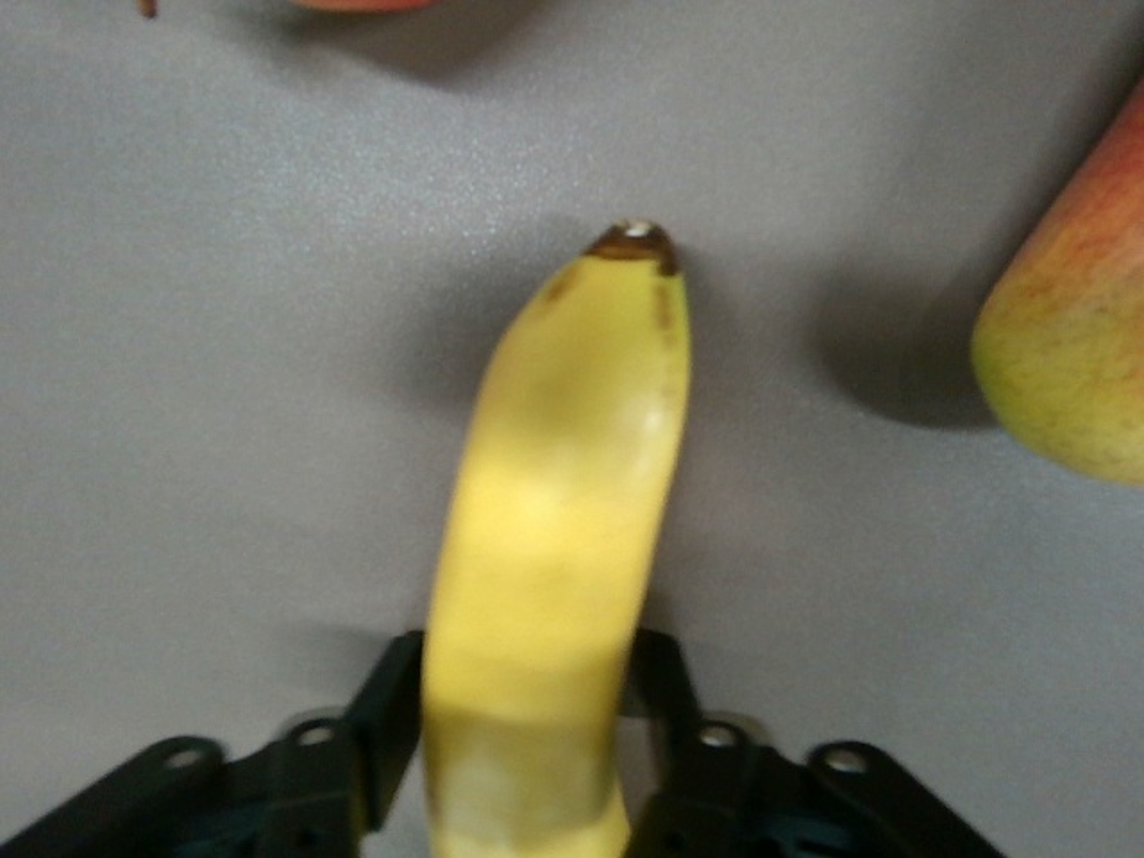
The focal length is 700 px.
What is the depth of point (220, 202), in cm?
13.9
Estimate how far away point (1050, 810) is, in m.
0.158
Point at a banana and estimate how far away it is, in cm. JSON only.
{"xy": [562, 487], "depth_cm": 11.4}
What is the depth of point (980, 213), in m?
0.130
